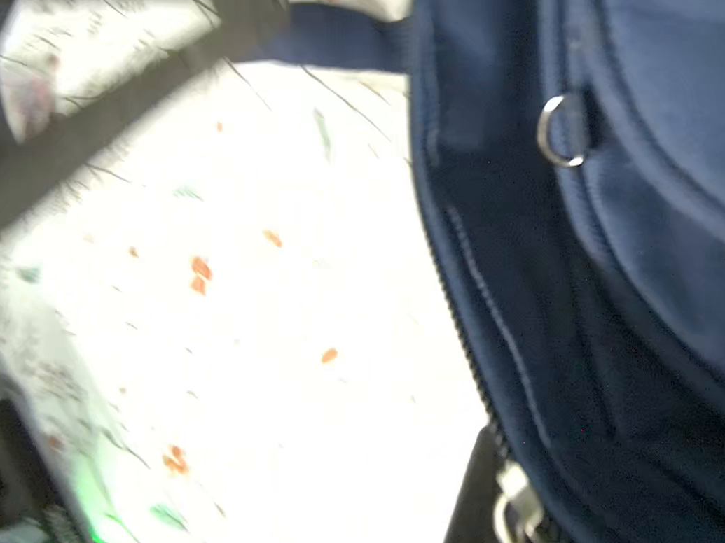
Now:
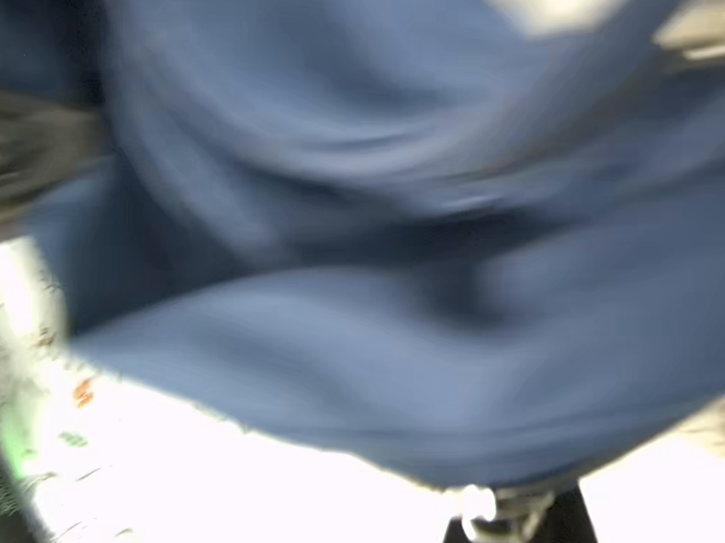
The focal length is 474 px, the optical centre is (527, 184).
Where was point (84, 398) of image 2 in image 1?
[176, 468]
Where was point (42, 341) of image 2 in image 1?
[122, 388]
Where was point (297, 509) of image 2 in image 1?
out of view
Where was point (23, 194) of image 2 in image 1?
moved
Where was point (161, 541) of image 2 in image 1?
out of view
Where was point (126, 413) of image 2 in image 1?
[231, 502]
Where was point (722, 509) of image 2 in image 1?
out of view
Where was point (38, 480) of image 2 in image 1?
out of view
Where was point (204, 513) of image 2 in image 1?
out of view
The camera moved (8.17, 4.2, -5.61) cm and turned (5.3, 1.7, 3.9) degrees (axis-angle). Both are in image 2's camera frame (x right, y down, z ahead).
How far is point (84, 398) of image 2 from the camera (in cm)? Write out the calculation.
Match in image 1: (176, 468)
Lens distortion: small, but non-square pixels can throw off triangulation
Estimated depth ≈ 24.9 cm
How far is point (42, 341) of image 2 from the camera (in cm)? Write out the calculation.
Match in image 1: (122, 388)
Lens distortion: small, but non-square pixels can throw off triangulation
Estimated depth ≈ 26.9 cm
